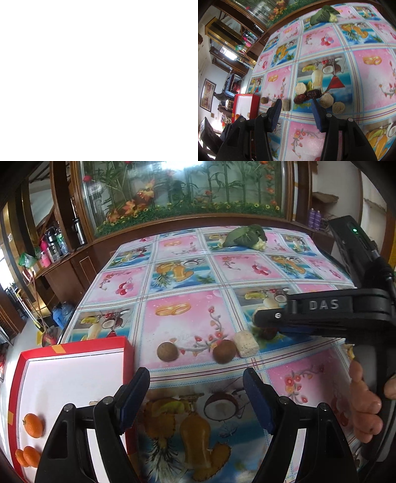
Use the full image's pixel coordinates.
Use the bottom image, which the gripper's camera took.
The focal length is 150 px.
1. Is the leafy green vegetable at (245, 235) out past 16 cm from the camera?
Yep.
2. In three-dimensional space, how far apart are the red-rimmed white tray at (72, 349) and the pale block at (246, 344)? Tell me briefly.
Around 22.5 cm, point to point.
3. In this picture, how far from the camera is the red-rimmed white tray at (72, 349)? Tell me briefly.
Approximately 15.8 cm.
4. quick q: point (310, 248) farther from cam than the pale block at (246, 344)?
Yep.
5. Camera distance of point (298, 278)? Tell me briefly.
I'd say 27.0 cm.
